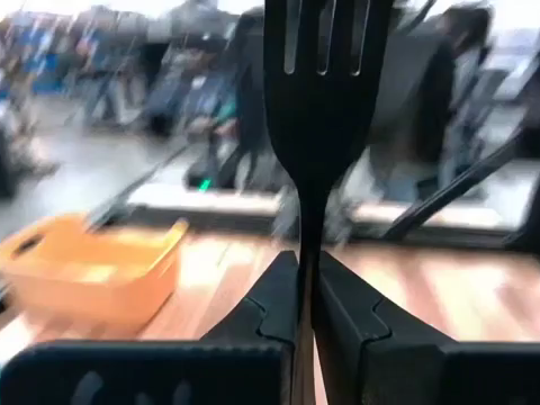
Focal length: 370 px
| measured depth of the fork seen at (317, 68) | 8 centimetres. |
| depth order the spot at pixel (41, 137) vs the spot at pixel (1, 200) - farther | The spot at pixel (41, 137). |
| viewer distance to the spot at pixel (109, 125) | 489 centimetres. |
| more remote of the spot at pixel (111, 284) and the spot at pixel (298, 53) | The spot at pixel (111, 284). |
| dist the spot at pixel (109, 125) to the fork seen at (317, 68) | 536 centimetres. |
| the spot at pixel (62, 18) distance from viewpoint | 438 centimetres. |
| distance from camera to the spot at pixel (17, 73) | 430 centimetres. |
